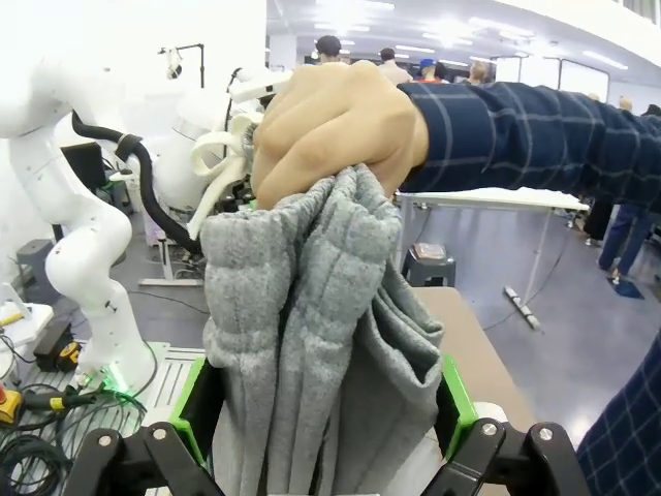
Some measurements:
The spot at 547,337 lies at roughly 2.05 meters from the camera.
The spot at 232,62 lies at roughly 3.38 meters from the camera.
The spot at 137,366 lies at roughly 0.75 meters from the camera.
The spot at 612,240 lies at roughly 2.65 meters from the camera.
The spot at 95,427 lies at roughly 0.63 meters from the camera.
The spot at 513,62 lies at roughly 4.85 meters from the camera.
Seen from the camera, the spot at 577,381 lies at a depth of 1.69 meters.
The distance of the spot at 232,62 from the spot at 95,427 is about 3.65 meters.
